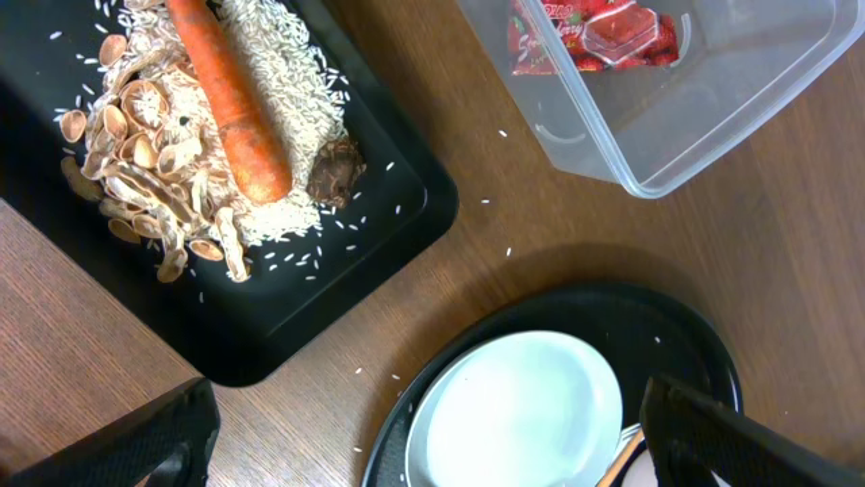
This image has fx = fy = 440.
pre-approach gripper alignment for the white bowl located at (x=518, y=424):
2.7 inches to the right, 8.7 inches down
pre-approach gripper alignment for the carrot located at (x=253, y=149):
3.9 inches to the left, 0.5 inches up
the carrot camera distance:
9.4 inches
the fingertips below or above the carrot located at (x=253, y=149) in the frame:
below
